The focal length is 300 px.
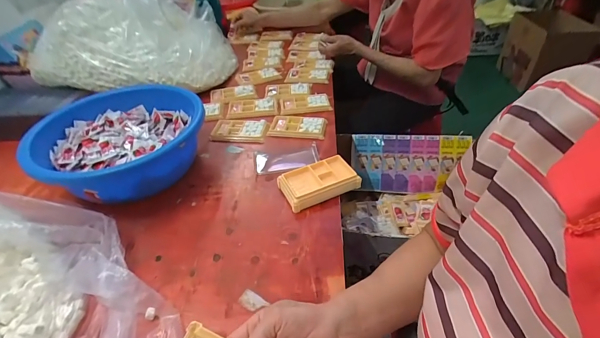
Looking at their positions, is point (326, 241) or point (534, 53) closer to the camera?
point (326, 241)

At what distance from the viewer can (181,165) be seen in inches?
22.23

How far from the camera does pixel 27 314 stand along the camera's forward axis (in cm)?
39.6

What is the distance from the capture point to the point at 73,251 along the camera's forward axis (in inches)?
17.88

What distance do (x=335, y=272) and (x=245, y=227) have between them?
0.571 ft

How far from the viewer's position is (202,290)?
439mm

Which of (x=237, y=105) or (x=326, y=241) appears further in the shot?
(x=237, y=105)

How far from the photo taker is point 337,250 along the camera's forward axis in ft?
1.58

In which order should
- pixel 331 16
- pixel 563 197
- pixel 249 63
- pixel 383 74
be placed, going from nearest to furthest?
pixel 563 197 → pixel 383 74 → pixel 249 63 → pixel 331 16

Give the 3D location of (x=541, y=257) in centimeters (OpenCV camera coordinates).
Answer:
(15.1, 5.6, 18.9)

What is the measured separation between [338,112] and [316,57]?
222mm

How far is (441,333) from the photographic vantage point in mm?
243

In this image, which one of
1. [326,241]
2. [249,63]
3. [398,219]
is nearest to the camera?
[326,241]

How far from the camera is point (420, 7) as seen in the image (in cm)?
82.2

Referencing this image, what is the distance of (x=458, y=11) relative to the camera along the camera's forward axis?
845 millimetres

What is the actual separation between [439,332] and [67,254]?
50.5 cm

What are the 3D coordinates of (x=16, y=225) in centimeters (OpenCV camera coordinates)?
(-40.8, 8.2, 43.2)

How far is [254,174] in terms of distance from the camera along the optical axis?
615mm

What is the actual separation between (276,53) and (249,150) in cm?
55.9

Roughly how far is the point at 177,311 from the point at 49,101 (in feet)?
2.70

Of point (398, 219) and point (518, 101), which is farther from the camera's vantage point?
point (398, 219)

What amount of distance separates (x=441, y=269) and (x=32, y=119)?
928mm

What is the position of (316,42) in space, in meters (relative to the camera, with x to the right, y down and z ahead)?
(0.063, -0.473, 1.125)
